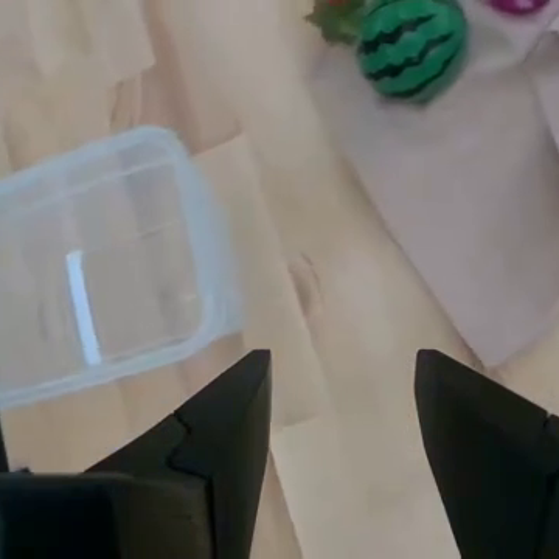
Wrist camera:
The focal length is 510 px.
Input: Straight-line check: does the striped green watermelon lie more than 50 centimeters from the fingertips?
Output: No
Input: As pictured, are the gripper fingers to the right or the left of the beige cloth at <488, 168>?
Output: Left
Input: Moving the beige cloth at <488, 168> toward the striped green watermelon: up or down, as seen in the picture?
Output: Up
Input: Does forward motion of 12 centimeters put the gripper's fingertips on the far side of the point level with the beige cloth at <488, 168>?
Output: No
